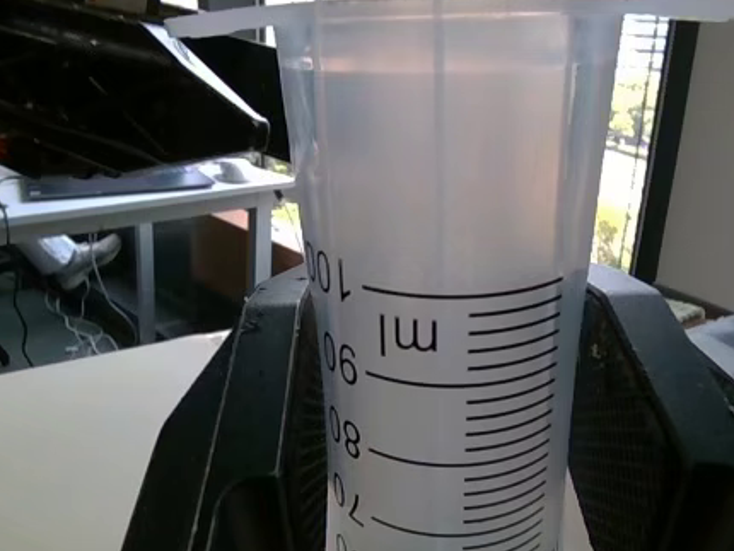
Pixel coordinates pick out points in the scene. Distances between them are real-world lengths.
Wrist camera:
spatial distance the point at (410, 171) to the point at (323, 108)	0.01 m.
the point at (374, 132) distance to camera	0.06 m.
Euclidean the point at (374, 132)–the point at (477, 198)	0.01 m.
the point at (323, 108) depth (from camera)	0.07 m.
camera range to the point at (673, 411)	0.06 m.
